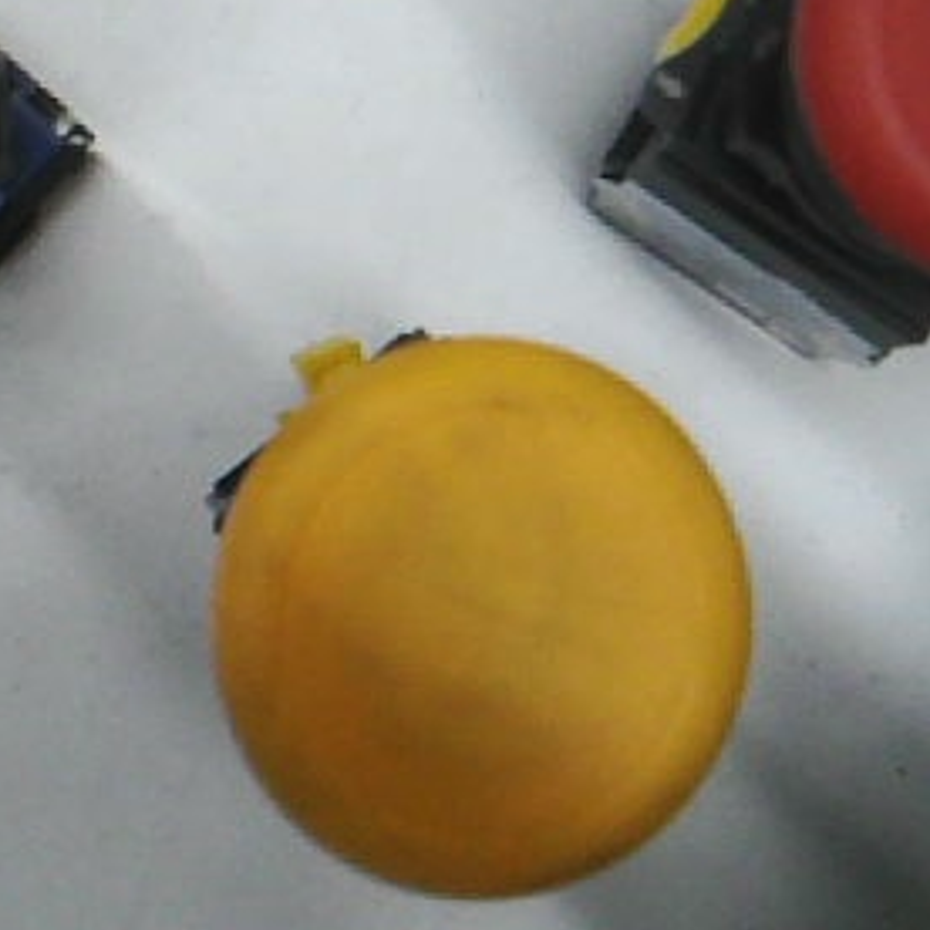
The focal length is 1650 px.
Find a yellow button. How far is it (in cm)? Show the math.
Location: (483, 577)
Opposite edges: (483, 342), (483, 894)
Size in pixels = 894 − 342 = 552 px
Real size ≈ 3.8 cm
Distance = focal length × real size ÷ size in pixels = 1650 × 3.8 ÷ 552 = 11.4 cm
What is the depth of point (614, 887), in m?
0.186
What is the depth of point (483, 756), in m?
0.113
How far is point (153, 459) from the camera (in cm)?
18.6
